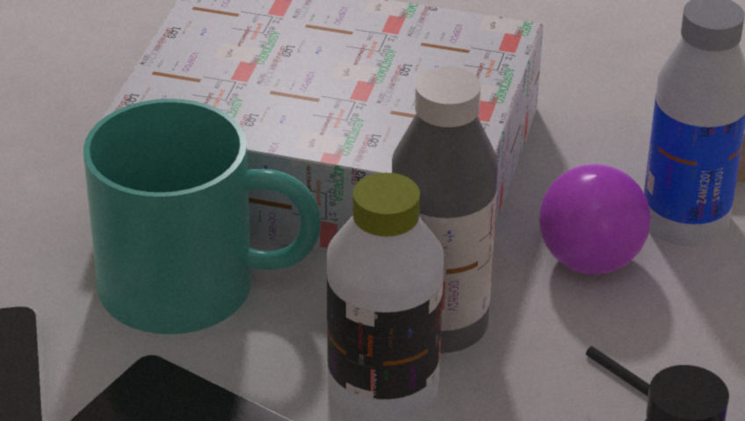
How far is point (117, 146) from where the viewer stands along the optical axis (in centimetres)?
99.6

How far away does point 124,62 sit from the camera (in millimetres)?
1174

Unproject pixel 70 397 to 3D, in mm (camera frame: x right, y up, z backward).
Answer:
(-145, -90, -954)

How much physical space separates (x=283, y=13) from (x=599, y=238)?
236 millimetres

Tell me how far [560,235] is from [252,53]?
20.4 centimetres

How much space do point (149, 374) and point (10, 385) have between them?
66mm

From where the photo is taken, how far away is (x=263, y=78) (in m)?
1.061

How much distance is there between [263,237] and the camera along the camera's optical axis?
1.045 metres

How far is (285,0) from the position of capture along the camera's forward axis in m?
1.120

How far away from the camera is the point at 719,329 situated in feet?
3.269

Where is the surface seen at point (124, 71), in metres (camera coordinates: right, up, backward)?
(-0.146, 0.082, -1.167)

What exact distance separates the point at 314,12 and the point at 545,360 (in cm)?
25.6

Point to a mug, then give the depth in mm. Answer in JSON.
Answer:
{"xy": [182, 233], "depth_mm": 951}

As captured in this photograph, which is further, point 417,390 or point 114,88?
point 114,88

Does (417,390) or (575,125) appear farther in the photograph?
(575,125)

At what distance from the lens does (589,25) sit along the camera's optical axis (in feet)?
3.968

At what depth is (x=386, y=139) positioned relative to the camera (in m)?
1.019

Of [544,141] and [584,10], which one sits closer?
[544,141]
